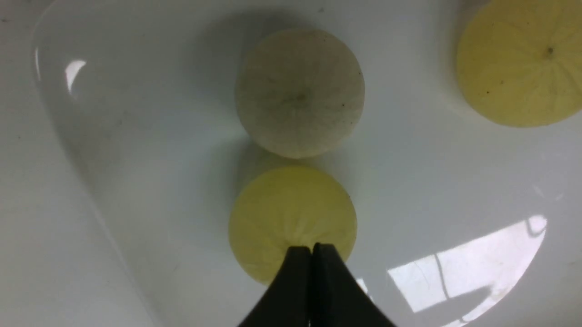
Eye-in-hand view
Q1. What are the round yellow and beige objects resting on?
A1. A shiny, pale surface

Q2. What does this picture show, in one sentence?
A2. A dark pointed gripper tip is over a shiny, pale container holding round objects, two yellow and one beige.

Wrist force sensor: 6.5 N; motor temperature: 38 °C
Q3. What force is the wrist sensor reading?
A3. 6.5 N

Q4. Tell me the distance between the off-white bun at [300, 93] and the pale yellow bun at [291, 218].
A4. 4.8cm

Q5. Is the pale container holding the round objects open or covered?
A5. Open

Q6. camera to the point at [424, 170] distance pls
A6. 19.4cm

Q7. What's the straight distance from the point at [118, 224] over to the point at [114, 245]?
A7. 1.2cm

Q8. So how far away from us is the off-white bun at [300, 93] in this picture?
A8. 15.2cm

